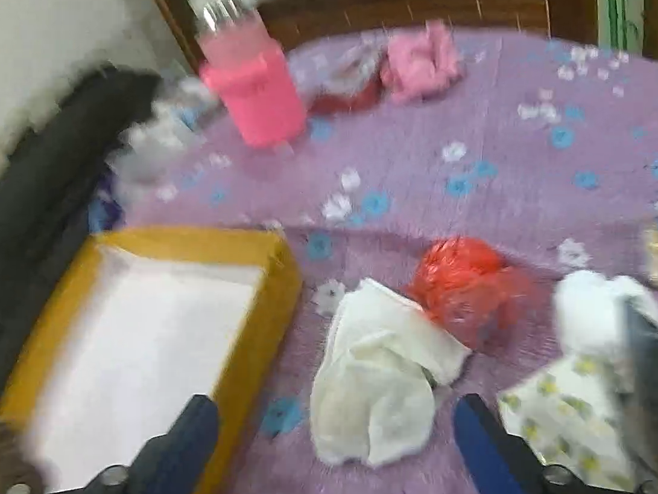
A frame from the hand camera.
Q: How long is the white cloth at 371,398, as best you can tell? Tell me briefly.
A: It's 8.7 centimeters long.
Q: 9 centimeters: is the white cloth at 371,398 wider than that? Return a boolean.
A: False
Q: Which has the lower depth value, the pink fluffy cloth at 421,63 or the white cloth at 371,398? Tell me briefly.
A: the white cloth
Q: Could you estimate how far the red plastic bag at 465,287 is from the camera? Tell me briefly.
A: Looks like 17.2 centimeters.
